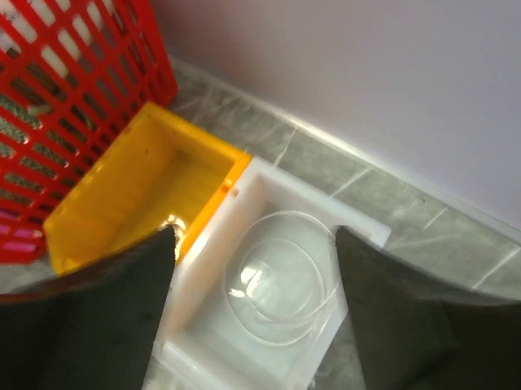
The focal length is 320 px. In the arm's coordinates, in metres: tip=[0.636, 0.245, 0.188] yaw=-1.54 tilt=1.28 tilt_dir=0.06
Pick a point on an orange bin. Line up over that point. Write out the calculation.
Orange bin: at (165, 172)
Where the gripper would land: (282, 280)
Offset right in the picture ≈ -0.126 m
Offset up in the picture ≈ 0.117 m
Picture right, in the arm's axes = (cos(yaw), sin(yaw)) = (cos(-1.54), sin(-1.54)) = (0.031, -1.000)
Picture up, in the arm's axes = (-sin(yaw), cos(yaw)) = (1.000, 0.031)
Move = offset right × picture right + offset up × picture up = -0.126 × (0.031, -1.000) + 0.117 × (1.000, 0.031) = (0.113, 0.130) m
Goal = tip + move = (0.636, 0.245) + (0.113, 0.130) = (0.749, 0.375) m
Length of the move = √(0.113² + 0.130²) = 0.172 m
Lined up before the move (within 0.02 m)? 0.172 ≥ 0.02, so no
